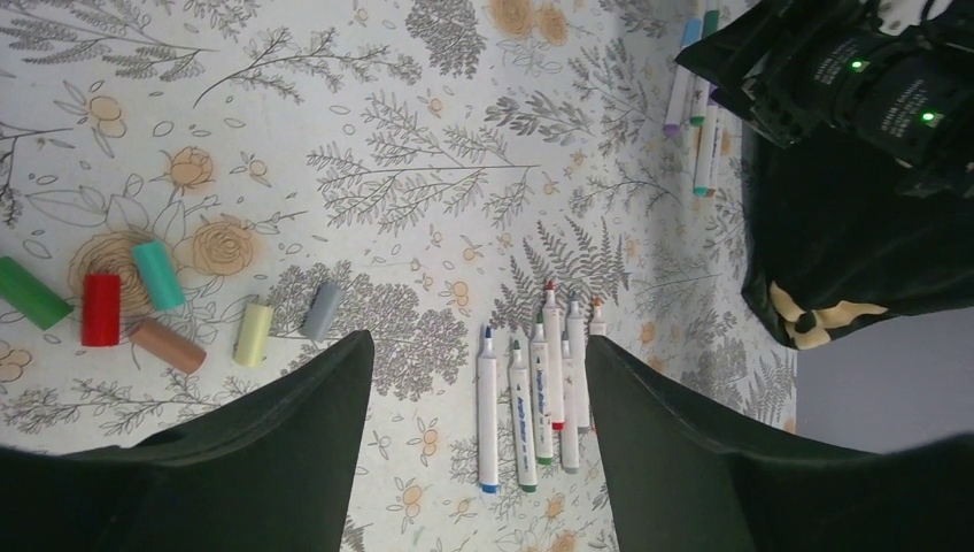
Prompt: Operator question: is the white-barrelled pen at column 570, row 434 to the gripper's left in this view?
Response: No

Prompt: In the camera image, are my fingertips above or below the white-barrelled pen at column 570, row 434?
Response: Above

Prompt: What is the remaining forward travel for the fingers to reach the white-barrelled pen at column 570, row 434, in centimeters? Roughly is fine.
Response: 7 cm

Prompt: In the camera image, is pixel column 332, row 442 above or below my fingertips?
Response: Below

